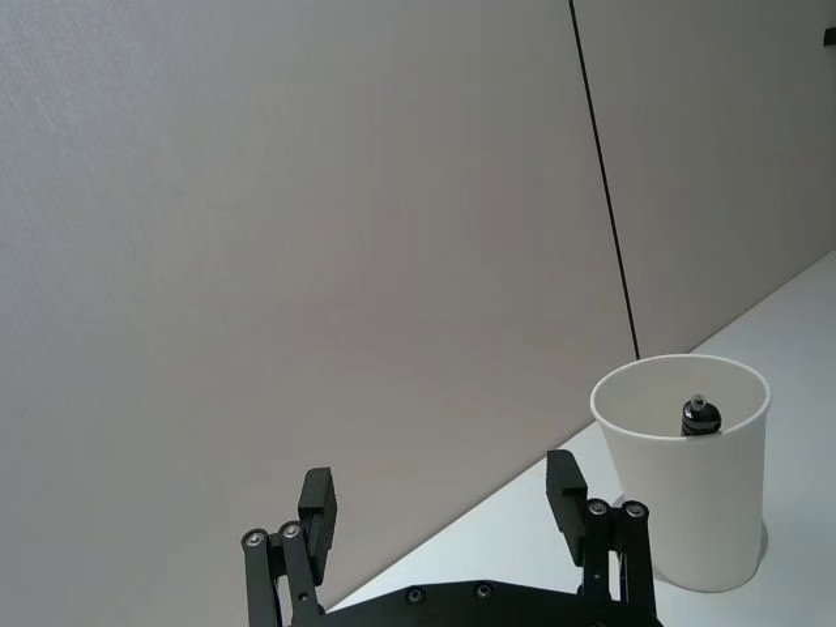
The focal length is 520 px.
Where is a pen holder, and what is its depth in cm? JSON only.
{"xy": [698, 482], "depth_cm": 25.3}
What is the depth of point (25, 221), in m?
0.25
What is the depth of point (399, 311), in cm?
35.6
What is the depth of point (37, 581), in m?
0.27
